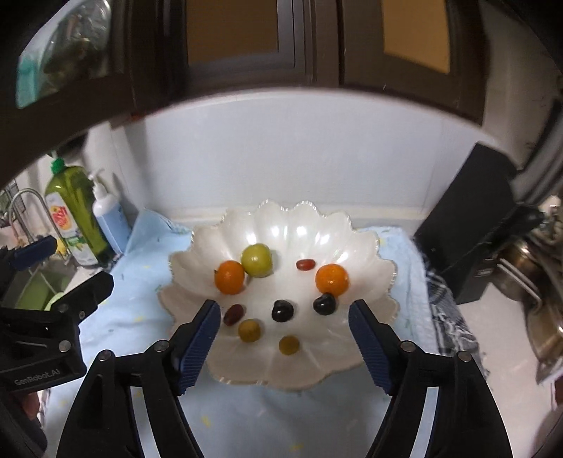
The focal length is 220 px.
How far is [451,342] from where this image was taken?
21.0cm

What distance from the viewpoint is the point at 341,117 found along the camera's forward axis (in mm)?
272

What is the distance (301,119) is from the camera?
0.912 feet

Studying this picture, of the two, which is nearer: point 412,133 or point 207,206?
point 412,133

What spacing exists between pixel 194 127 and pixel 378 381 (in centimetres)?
36.2

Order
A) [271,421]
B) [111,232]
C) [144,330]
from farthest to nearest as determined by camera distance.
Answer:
[111,232] → [144,330] → [271,421]

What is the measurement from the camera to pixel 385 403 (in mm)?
166

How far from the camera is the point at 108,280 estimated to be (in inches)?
4.17

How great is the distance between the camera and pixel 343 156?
12.38 inches

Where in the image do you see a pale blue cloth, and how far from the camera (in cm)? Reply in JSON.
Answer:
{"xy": [115, 316], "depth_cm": 25.3}

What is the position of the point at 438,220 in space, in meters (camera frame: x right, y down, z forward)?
(0.253, -0.036, 0.291)

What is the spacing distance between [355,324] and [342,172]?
284 mm

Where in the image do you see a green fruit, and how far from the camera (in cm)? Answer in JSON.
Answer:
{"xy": [257, 260], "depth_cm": 28.7}

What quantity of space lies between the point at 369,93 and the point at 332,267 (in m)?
0.298

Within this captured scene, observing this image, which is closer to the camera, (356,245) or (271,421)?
(271,421)

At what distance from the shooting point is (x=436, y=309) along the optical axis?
0.839 ft

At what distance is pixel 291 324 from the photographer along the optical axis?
255 millimetres

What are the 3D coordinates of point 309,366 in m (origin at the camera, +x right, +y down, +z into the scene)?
(0.024, 0.123, 0.191)

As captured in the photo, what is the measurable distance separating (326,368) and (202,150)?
1.114ft

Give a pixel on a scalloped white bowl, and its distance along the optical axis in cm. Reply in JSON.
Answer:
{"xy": [366, 246], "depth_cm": 28.7}
